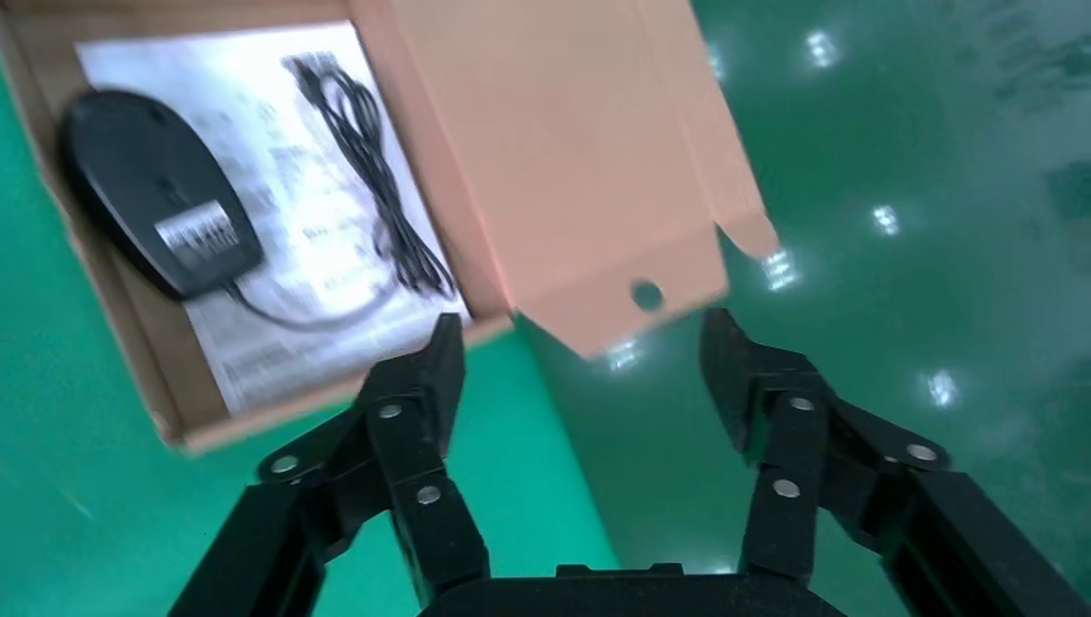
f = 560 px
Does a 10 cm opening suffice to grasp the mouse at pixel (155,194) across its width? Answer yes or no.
yes
